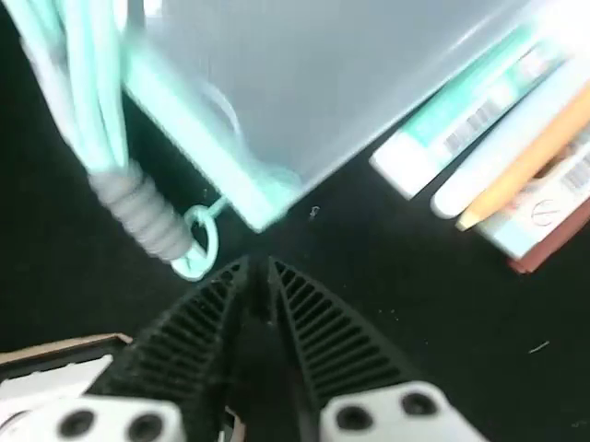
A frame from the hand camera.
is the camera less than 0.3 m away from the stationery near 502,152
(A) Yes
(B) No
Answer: (A)
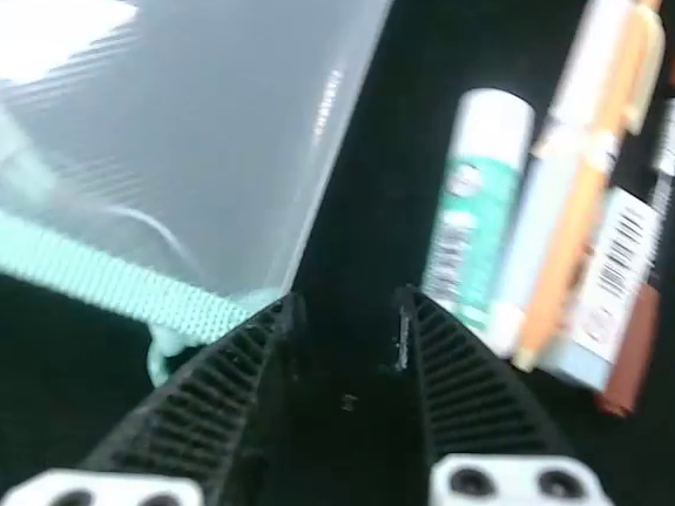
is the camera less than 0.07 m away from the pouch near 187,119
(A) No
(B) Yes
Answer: (A)
